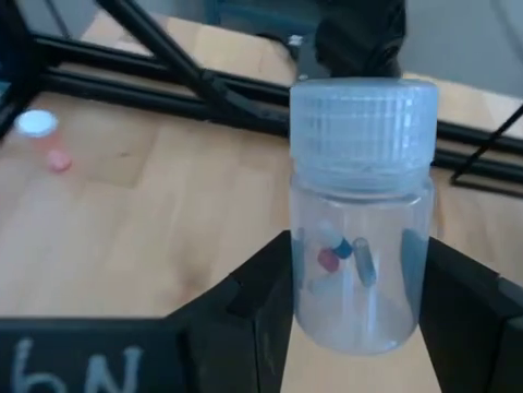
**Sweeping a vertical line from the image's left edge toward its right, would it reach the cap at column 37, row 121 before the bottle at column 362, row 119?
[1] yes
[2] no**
1

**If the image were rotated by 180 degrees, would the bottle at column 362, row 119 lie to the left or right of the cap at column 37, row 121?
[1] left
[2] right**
1

